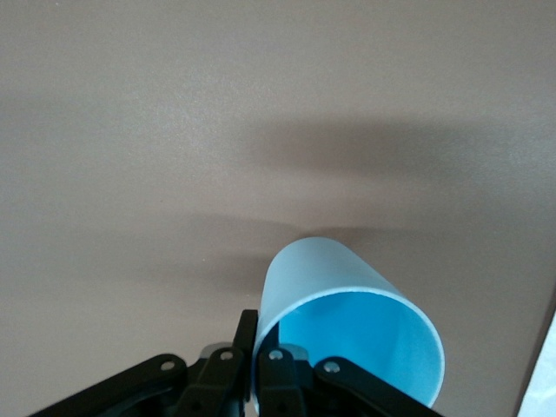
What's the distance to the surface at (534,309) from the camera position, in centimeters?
22.6 centimetres
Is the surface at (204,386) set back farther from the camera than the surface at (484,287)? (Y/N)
N
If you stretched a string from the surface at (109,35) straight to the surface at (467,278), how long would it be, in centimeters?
27.8 centimetres
